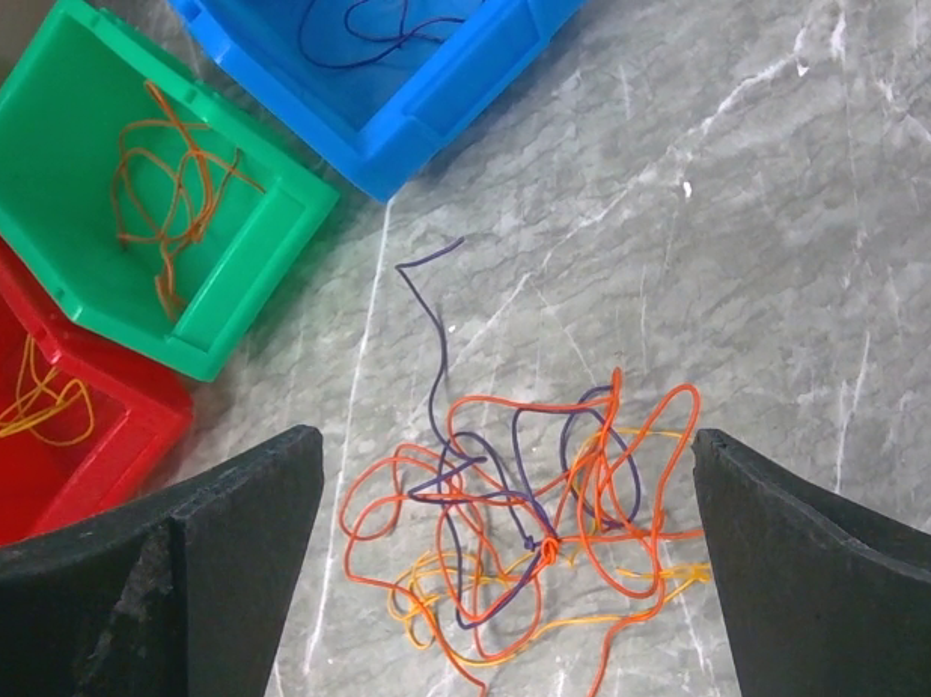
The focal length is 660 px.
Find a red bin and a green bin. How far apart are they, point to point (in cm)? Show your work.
Red bin: pixel (30, 485), depth ~ 36.3 cm
Green bin: pixel (35, 164), depth ~ 36.9 cm
Difference across the image ~ 18.2 cm
Depth difference = 36.9 - 36.3 = 0.6 cm
Distance = sqrt(difference across the image**2 + depth difference**2) = sqrt(18.2**2 + 0.6**2) = 18.2 cm
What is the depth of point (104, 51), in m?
0.36
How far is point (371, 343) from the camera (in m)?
0.34
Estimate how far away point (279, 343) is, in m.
0.36
